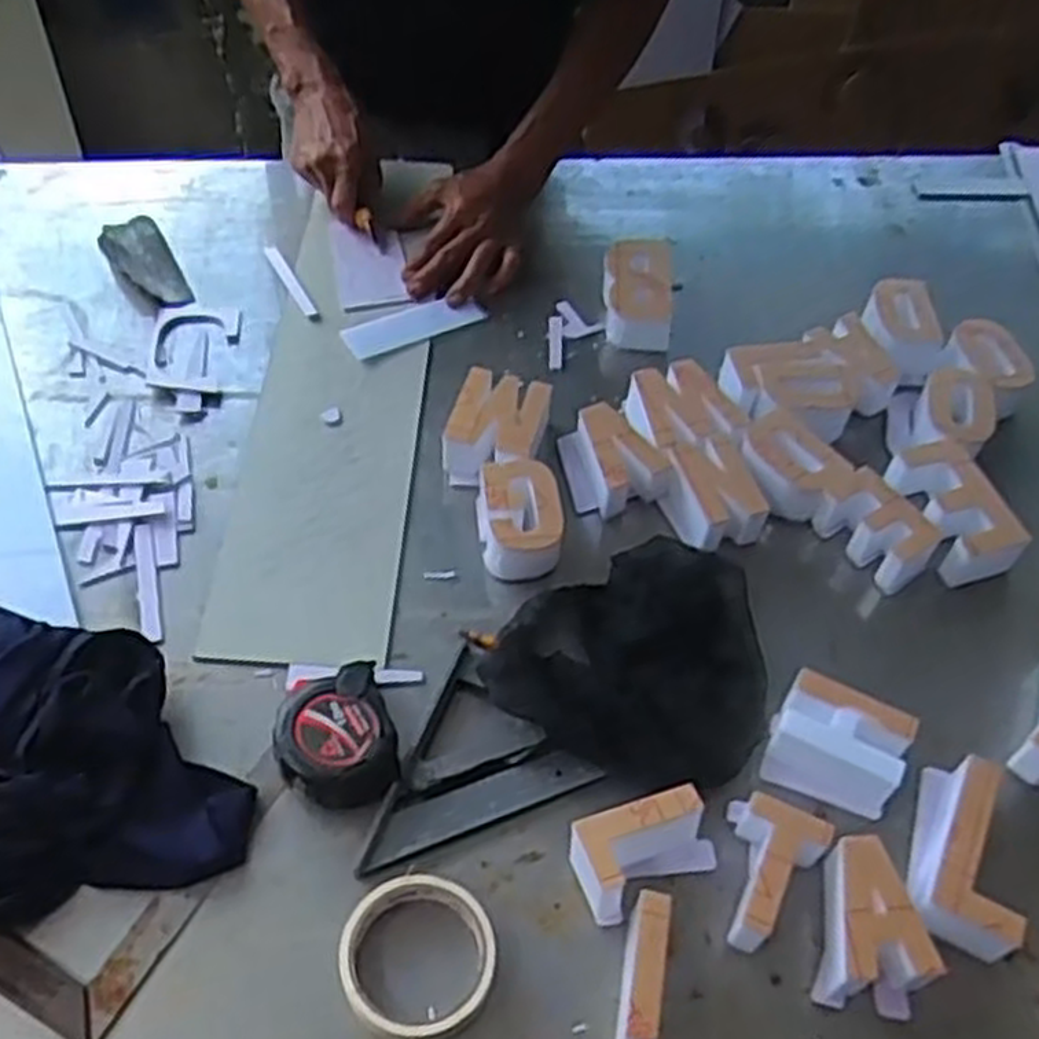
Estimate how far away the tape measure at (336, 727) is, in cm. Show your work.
Endpoints: (349, 663), (349, 809)
Physical size ≈ 9.6 cm
Size in the image = 809 − 663 = 146 px
Focal length ≈ 1040 px
Distance = focal length × physical size ÷ size in the image = 1040 × 9.6 ÷ 146 = 68.4 cm
